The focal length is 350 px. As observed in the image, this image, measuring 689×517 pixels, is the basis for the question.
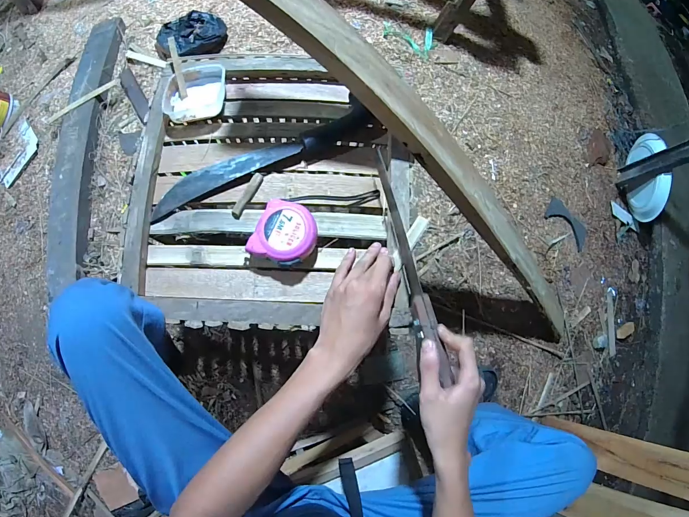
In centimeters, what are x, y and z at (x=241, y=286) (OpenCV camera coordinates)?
(-13.4, 3.5, 44.7)

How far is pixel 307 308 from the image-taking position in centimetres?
43.1

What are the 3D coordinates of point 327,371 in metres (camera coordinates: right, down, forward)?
(-0.019, 0.121, 0.366)

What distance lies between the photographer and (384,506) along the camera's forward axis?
16.71 inches

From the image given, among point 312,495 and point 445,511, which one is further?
point 312,495

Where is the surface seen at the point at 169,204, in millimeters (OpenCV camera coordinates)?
(-242, -81, 445)

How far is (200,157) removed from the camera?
1.545ft

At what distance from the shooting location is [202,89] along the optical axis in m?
0.50

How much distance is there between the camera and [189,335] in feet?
2.53

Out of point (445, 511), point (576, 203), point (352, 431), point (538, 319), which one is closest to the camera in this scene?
point (445, 511)

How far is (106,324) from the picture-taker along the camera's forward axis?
0.28 meters

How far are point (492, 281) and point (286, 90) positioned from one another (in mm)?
749

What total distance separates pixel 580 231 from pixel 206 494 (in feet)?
4.26

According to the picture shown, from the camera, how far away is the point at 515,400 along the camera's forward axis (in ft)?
2.88

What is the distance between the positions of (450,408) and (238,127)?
46.9 centimetres

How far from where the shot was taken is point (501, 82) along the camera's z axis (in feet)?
3.67

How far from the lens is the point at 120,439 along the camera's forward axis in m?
0.28

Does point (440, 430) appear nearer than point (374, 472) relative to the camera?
Yes

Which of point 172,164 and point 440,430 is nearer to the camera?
point 440,430

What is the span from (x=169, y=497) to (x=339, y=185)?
46.4 cm

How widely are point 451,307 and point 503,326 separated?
19.0 cm

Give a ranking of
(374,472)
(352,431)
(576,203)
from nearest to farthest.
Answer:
1. (374,472)
2. (352,431)
3. (576,203)

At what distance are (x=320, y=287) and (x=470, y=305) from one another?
58.8 cm
